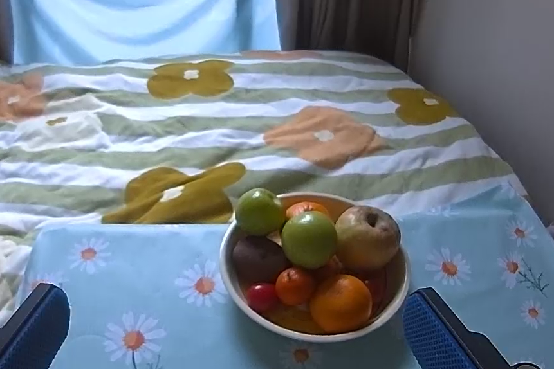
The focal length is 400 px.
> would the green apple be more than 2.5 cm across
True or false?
true
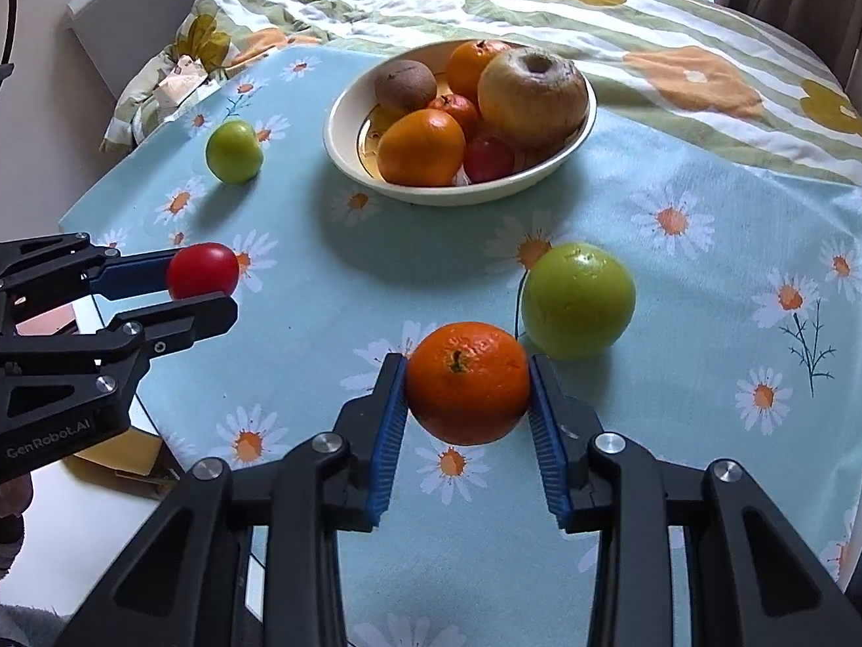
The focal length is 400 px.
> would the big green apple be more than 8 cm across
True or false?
false
